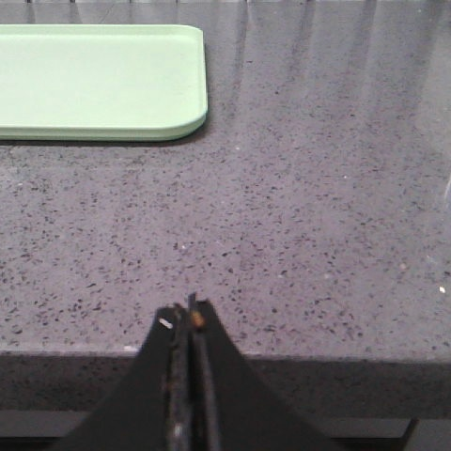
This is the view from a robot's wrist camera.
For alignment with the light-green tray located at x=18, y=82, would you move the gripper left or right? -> To reach the light-green tray located at x=18, y=82, the hand has to go left.
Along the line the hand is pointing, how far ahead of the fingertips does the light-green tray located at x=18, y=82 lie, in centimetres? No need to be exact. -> The axial distance from the jaws to the light-green tray located at x=18, y=82 is 31 centimetres.
